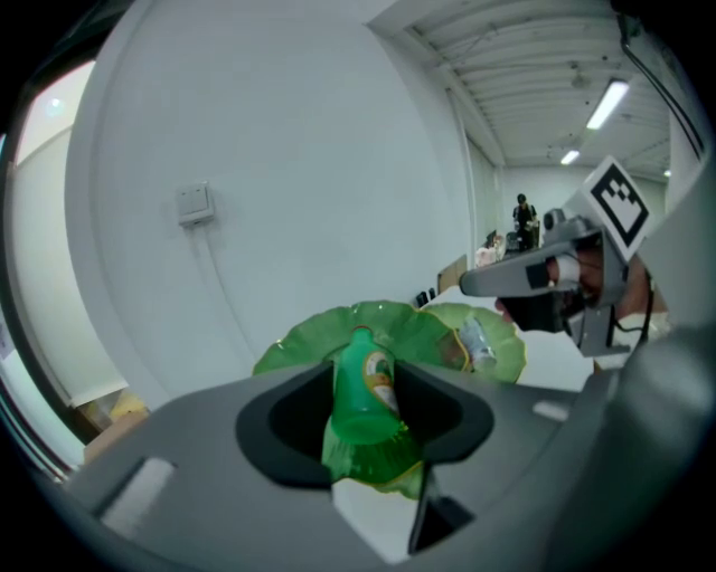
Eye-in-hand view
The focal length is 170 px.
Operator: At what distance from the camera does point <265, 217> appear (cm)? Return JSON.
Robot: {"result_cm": 39.8}
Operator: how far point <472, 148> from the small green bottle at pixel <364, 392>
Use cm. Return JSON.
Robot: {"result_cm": 369.8}
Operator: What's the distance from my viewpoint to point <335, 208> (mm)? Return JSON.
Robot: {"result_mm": 523}
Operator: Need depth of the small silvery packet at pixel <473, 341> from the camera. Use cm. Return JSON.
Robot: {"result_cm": 19.2}
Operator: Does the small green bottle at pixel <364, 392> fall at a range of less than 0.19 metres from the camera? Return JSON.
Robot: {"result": true}
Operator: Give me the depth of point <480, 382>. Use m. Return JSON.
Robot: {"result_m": 0.057}
